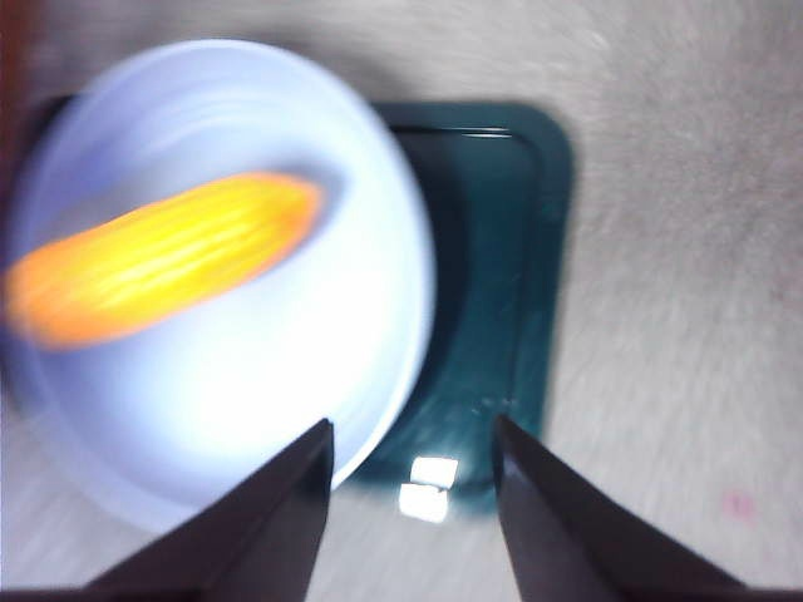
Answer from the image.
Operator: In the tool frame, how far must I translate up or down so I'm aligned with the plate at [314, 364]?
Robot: down 0.043 metres
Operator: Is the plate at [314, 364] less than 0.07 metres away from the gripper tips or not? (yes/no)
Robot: no
